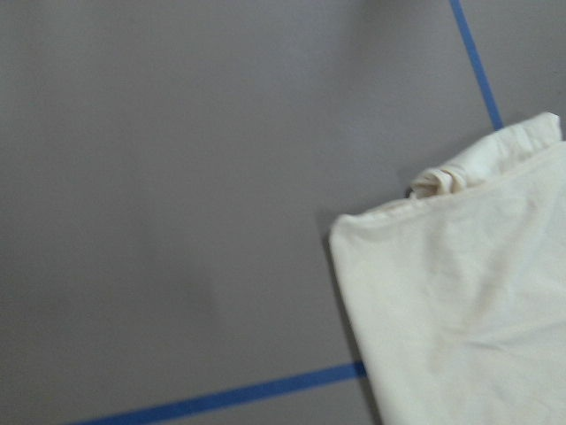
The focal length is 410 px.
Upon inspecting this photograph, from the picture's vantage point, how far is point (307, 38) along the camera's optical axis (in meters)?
0.335

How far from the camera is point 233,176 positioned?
29.2 centimetres

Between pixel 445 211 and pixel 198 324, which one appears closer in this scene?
pixel 198 324

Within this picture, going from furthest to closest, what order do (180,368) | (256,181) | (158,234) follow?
(256,181)
(158,234)
(180,368)

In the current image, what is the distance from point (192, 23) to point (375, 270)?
0.234 meters

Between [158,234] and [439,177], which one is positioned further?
[439,177]

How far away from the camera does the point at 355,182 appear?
307 mm

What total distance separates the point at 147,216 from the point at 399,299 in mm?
179

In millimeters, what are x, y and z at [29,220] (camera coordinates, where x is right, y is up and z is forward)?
(-162, -4, 262)

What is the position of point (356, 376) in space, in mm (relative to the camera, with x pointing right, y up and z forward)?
(48, -106, 267)

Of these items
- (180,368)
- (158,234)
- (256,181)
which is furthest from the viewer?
(256,181)

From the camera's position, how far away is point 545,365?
0.280 meters

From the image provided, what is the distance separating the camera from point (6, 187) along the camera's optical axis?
10.41 inches

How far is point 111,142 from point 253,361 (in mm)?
176

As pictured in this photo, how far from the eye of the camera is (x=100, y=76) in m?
0.296

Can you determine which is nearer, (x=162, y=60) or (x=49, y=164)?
(x=49, y=164)

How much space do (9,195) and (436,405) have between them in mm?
306

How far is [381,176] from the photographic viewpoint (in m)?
0.312

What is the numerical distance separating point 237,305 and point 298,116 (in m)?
0.148

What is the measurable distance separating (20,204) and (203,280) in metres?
0.127

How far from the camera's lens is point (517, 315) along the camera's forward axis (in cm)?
28.5

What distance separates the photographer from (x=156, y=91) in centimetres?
30.0

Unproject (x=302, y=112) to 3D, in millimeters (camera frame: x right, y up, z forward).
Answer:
(15, 78, 315)
